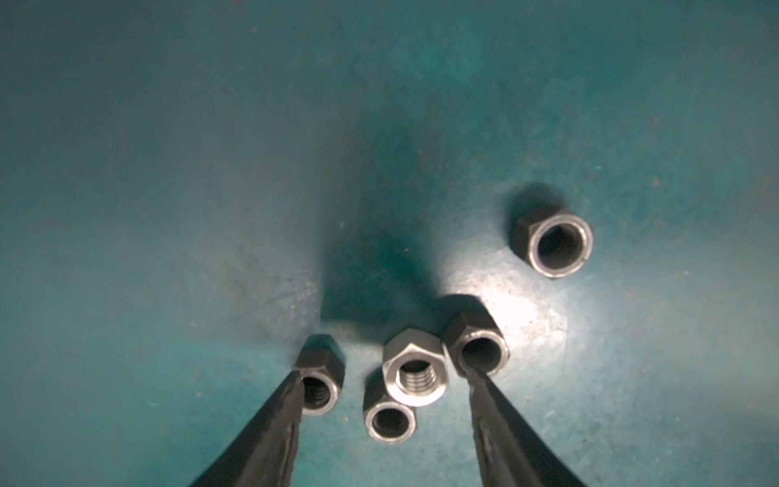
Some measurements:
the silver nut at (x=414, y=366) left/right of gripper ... right
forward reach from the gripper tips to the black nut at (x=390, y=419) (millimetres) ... 8
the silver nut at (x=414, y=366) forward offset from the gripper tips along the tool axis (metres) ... 0.015
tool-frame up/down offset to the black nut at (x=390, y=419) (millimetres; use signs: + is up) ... -26
